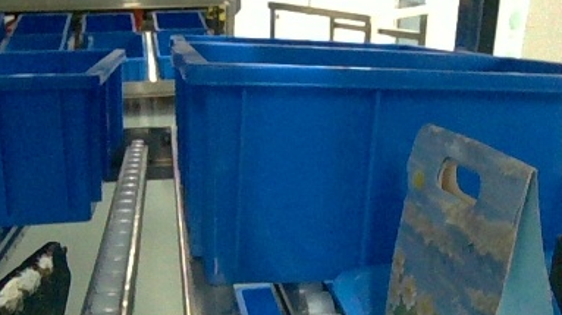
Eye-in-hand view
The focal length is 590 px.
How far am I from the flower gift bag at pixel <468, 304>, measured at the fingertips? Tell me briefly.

Around 242 mm to the flower gift bag at pixel <468, 304>.

